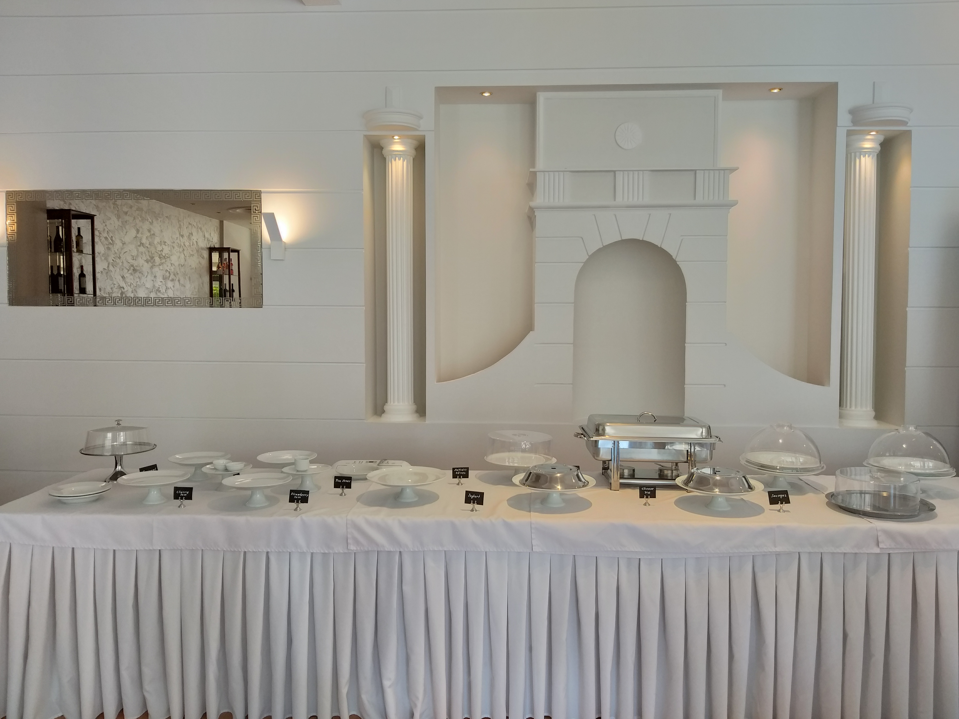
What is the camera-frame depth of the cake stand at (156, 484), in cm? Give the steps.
Edges: (117, 481), (189, 475)
True size across the view: about 29.1 cm
Size in pixels = sqrt((189 - 117)^2 + (481 - 475)^2) = 72 px
Focal length: about 720 px
Distance = focal length * true size / size in pixels = 720 * 29.1 / 72 = 291.0 cm
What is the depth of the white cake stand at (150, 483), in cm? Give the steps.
Edges: (117, 481), (190, 473)
True size across the view: about 29.5 cm
Size in pixels = sqrt((190 - 117)^2 + (481 - 473)^2) = 73 px
Distance = focal length * true size / size in pixels = 720 * 29.5 / 73 = 291.0 cm
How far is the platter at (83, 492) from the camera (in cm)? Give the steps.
Edges: (48, 488), (110, 488)
True size across the view: about 24.2 cm
Size in pixels = 110 - 48 = 62 px
Distance = focal length * true size / size in pixels = 720 * 24.2 / 62 = 281.0 cm
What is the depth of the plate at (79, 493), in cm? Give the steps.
Edges: (48, 493), (111, 487)
True size across the view: about 24.9 cm
Size in pixels = sqrt((111 - 48)^2 + (493 - 487)^2) = 63 px
Distance = focal length * true size / size in pixels = 720 * 24.9 / 63 = 284.6 cm
